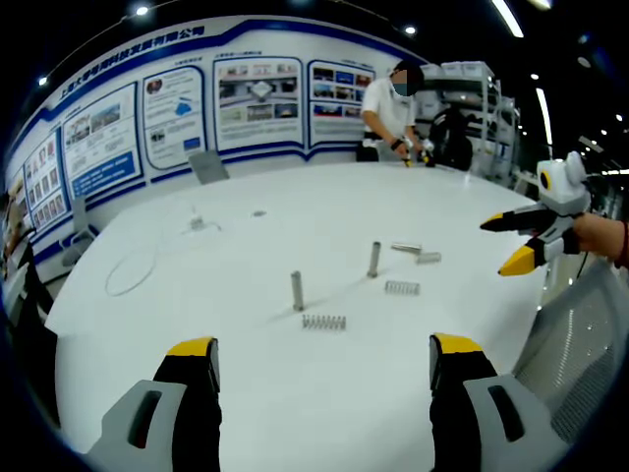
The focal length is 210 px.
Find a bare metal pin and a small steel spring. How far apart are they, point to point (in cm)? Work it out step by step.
Bare metal pin: pixel (371, 272), depth ≈ 30.9 cm
Small steel spring: pixel (311, 322), depth ≈ 24.4 cm
Difference in the image plane ≈ 10.4 cm
Depth difference = 30.9 − 24.4 = 6.5 cm
Straight-line distance = √(difference in the image plane² + depth difference²) = √(10.4² + 6.5²) = 12.3 cm
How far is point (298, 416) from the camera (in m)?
0.14
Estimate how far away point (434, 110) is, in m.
1.95
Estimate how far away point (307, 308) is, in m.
0.26
